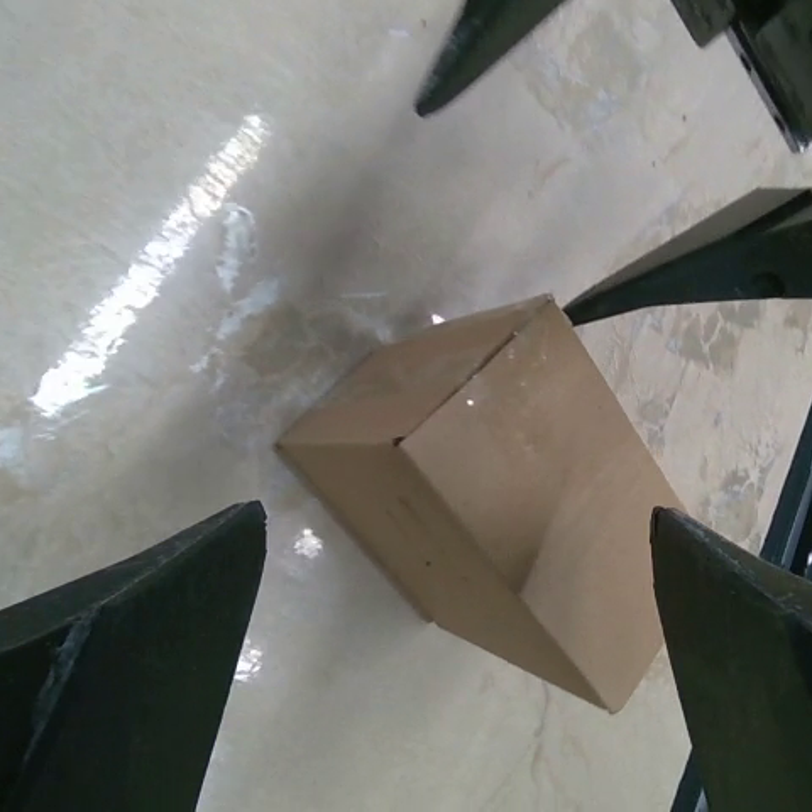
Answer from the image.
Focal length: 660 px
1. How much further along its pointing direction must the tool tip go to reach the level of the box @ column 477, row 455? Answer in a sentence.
The forward offset of the box from the gripper's fingertips along the approach axis is 19 mm.
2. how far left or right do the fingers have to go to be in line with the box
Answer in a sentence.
The sideways correction needed to align the end effector with the box is 5 mm to the right.
